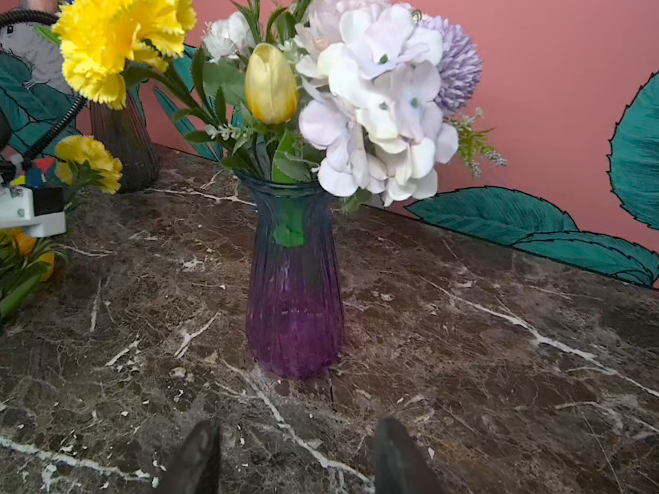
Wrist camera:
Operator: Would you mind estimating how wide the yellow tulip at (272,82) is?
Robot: 3.1 cm
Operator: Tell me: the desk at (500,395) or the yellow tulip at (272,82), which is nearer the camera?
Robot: The yellow tulip
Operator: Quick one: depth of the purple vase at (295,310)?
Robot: 36.9 cm
